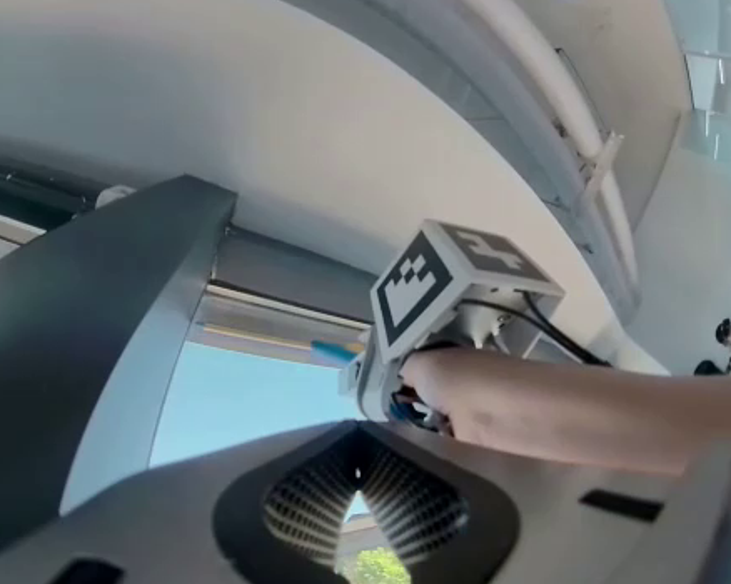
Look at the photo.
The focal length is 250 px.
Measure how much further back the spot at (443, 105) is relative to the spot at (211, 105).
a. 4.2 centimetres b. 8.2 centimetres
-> b
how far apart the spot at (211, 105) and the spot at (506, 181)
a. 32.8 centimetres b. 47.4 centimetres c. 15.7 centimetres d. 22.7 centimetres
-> b
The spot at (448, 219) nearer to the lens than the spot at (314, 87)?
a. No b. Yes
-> a
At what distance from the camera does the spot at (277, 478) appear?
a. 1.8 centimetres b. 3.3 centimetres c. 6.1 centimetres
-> c
